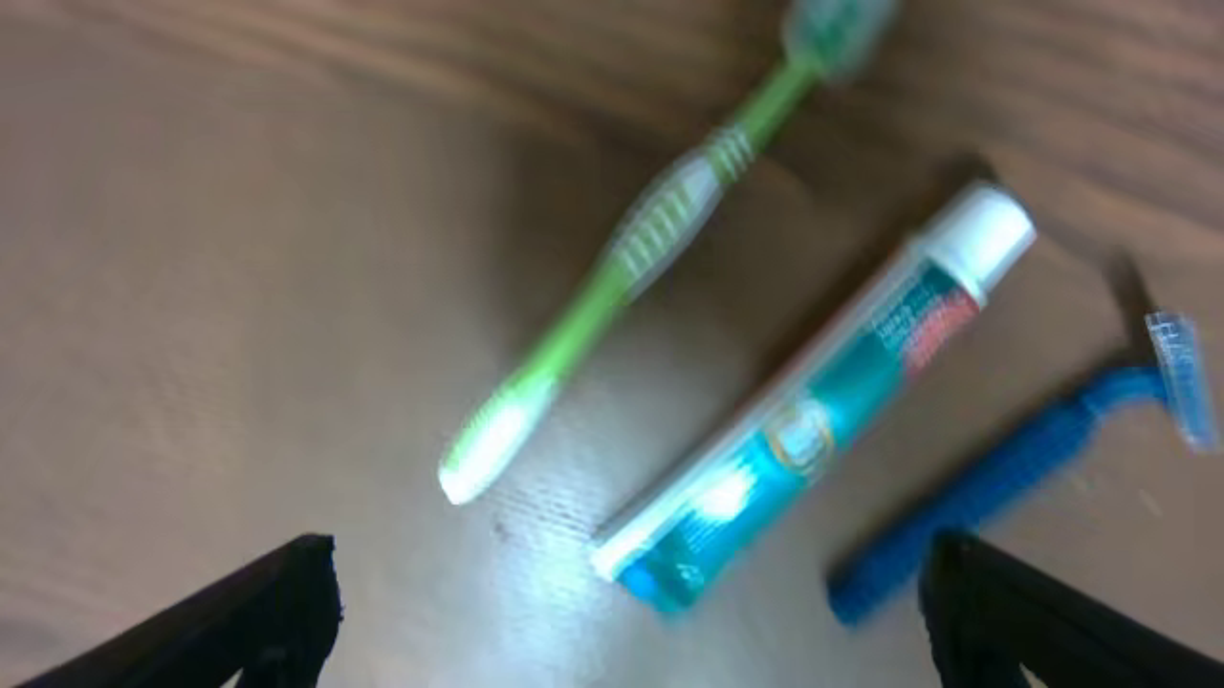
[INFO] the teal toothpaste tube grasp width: 1 inch
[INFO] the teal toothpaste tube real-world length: 6 inches
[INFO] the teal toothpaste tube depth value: 7 inches
